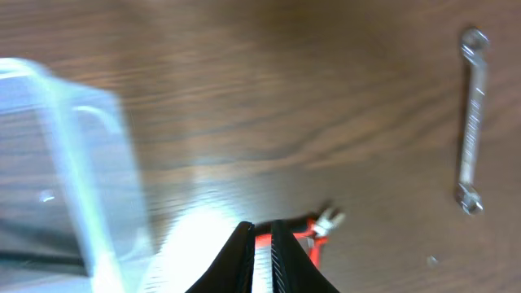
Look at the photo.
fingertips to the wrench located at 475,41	27.2 centimeters.
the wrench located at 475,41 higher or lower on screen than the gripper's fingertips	Higher.
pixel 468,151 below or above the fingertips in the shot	Above.
